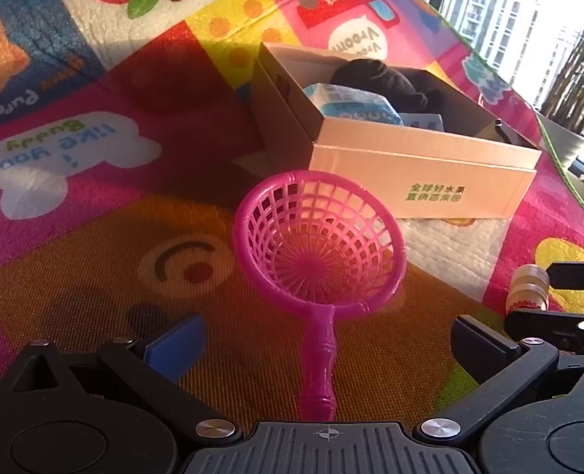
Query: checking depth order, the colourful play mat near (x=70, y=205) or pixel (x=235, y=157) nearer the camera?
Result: colourful play mat near (x=70, y=205)
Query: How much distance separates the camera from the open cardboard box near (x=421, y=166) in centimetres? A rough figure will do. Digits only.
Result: 23
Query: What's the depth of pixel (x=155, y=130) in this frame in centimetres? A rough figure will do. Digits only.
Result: 30
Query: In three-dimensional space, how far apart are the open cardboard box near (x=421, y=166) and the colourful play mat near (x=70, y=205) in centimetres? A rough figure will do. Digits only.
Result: 22
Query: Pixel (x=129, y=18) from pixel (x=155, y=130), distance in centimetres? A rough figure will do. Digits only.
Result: 15
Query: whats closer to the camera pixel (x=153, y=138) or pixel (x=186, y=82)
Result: pixel (x=153, y=138)
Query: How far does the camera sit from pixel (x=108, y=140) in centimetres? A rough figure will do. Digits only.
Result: 28
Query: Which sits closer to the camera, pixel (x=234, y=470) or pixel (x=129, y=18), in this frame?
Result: pixel (x=234, y=470)
